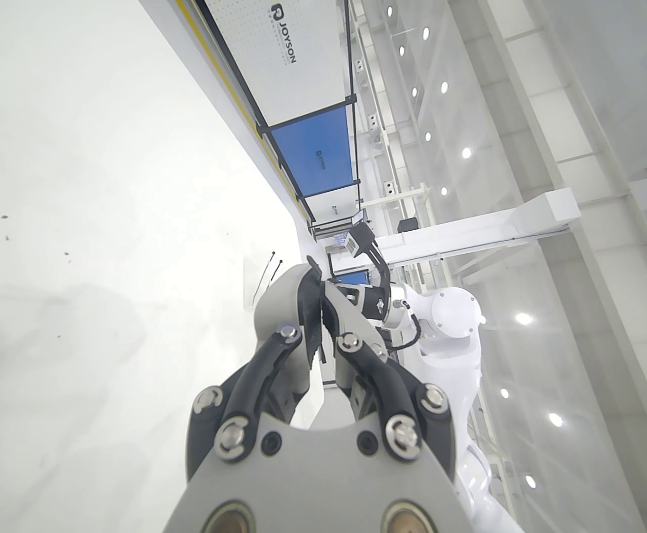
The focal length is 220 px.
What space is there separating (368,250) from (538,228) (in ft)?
10.829

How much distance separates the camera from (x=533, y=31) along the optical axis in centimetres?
272.1

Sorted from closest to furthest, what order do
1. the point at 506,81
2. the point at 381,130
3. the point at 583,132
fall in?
the point at 583,132
the point at 506,81
the point at 381,130

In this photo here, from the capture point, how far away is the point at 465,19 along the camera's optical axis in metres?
3.291

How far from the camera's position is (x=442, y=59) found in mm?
3692

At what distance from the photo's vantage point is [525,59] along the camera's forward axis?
271.0cm

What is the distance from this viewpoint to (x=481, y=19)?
313.6 cm

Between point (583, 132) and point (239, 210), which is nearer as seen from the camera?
point (239, 210)

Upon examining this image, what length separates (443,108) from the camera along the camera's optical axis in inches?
152.14

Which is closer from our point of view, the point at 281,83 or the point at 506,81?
the point at 281,83

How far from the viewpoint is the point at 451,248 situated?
2991 mm

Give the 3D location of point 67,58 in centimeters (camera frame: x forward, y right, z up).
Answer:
(15.2, -16.6, 14.2)

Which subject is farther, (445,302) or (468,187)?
(468,187)

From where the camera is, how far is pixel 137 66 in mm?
210

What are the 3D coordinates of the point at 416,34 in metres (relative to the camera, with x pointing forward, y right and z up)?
(4.082, 1.832, 4.267)

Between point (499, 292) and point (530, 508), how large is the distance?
3277mm

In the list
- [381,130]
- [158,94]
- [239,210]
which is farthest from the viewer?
[381,130]

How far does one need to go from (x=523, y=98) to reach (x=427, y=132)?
182.4cm

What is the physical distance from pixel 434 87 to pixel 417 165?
1264mm

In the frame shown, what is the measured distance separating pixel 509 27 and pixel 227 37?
3.656m

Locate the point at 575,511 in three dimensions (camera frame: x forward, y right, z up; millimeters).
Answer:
(2779, 3237, -2999)

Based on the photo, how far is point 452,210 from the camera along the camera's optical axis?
4074 mm

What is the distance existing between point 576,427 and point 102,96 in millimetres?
4539
